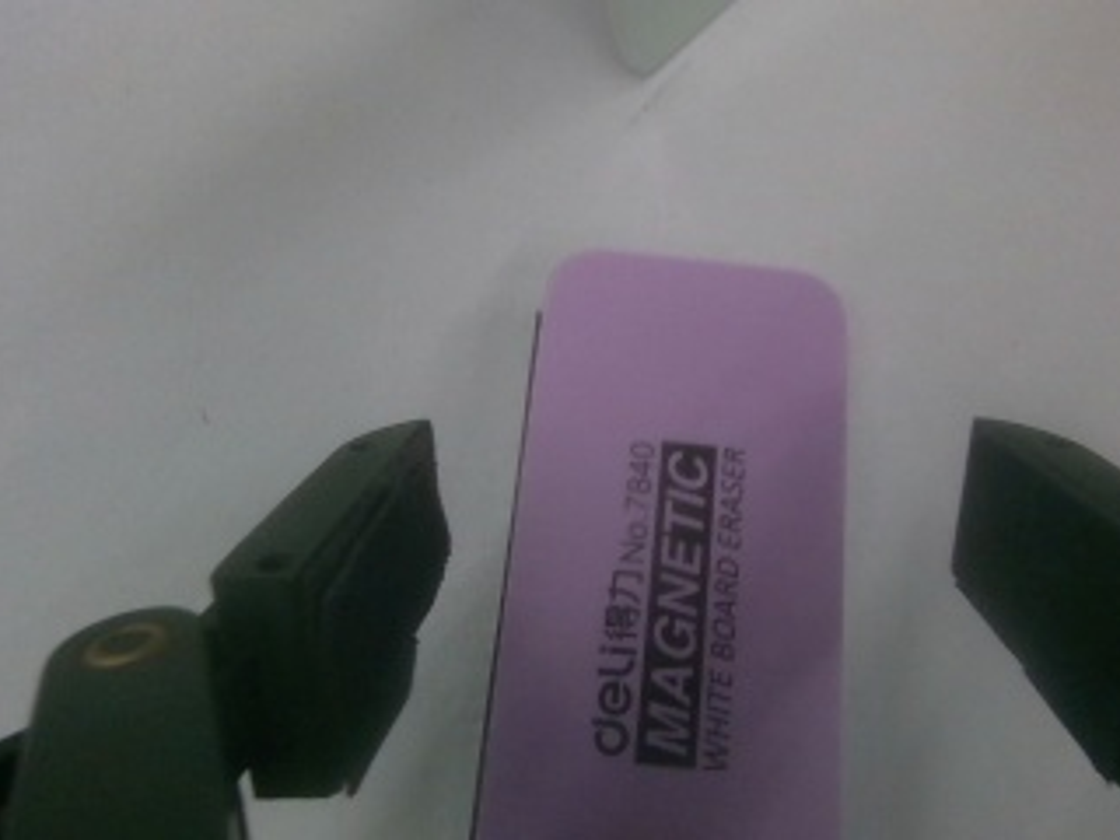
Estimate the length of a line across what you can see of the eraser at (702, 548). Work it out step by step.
Physical size ≈ 5.0 cm
Opposite edges: (514, 545), (843, 551)
Size in pixels = √((843 − 514)² + (551 − 545)²) = 329 px
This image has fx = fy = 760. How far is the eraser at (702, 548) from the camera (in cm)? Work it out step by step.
Distance = focal length × physical size ÷ size in pixels = 760 × 5.0 ÷ 329 = 11.6 cm
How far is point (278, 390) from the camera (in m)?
0.15
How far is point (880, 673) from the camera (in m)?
0.14
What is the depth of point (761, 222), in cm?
16.3
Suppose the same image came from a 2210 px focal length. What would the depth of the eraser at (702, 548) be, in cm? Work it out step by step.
Distance = focal length × physical size ÷ size in pixels = 2210 × 5.0 ÷ 329 = 33.6 cm
